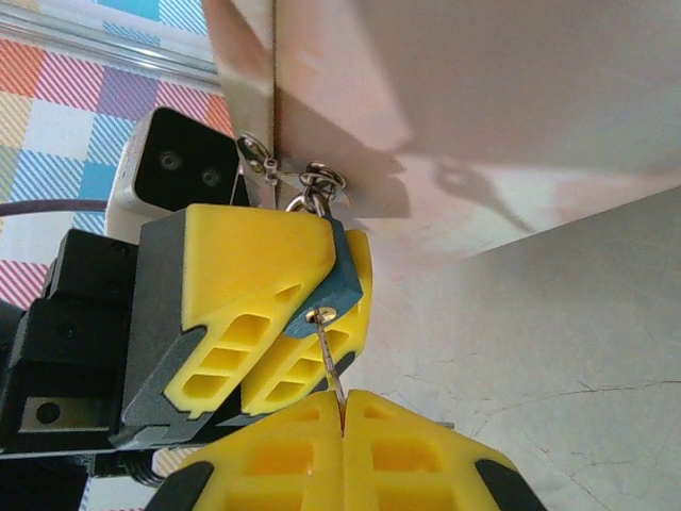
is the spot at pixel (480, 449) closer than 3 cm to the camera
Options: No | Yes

No

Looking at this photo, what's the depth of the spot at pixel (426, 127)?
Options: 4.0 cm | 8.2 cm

8.2 cm

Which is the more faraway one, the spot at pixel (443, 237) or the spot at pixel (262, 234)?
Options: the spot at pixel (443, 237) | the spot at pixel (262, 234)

the spot at pixel (443, 237)

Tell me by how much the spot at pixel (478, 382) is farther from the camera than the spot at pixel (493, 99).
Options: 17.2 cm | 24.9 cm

17.2 cm

